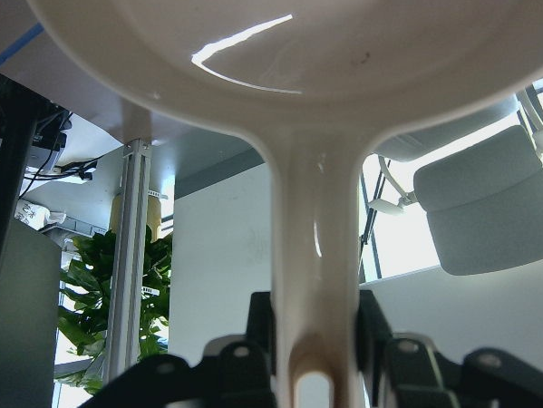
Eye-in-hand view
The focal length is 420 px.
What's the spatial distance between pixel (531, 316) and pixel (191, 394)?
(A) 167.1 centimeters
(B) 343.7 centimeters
(A)
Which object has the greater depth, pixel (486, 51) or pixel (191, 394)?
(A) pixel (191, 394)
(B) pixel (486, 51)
(B)
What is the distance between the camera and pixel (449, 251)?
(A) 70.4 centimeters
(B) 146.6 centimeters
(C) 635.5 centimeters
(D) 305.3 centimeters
(B)
